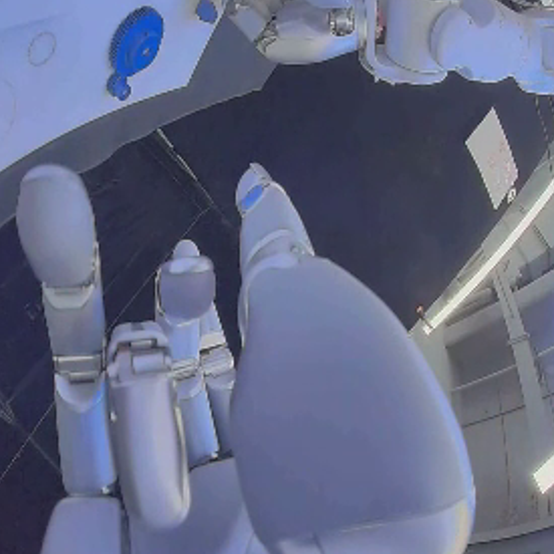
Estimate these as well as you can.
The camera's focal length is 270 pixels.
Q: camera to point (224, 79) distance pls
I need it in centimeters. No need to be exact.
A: 49 centimeters.
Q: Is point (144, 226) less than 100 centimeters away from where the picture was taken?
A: Yes.
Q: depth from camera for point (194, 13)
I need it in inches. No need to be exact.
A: 10 inches.
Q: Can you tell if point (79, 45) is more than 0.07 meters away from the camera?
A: Yes.
